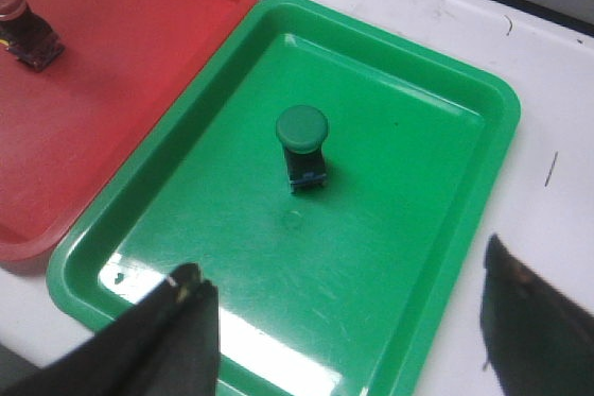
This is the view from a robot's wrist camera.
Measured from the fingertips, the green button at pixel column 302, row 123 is 261 mm away.
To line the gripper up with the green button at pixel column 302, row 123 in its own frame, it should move 29 mm to the left and 39 mm down.
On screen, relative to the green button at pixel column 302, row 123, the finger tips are lower.
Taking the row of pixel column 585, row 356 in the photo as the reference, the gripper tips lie above it.
